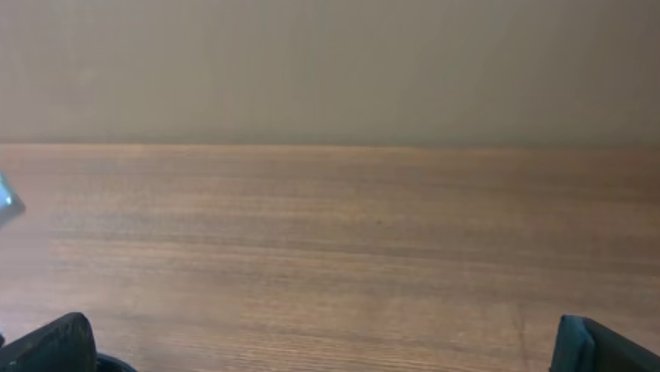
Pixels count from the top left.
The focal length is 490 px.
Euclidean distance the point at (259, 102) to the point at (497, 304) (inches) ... 16
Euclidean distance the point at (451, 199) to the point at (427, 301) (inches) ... 6
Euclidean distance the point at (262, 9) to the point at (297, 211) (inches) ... 10
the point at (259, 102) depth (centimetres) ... 64
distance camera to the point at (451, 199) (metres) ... 0.51
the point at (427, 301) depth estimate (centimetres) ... 37
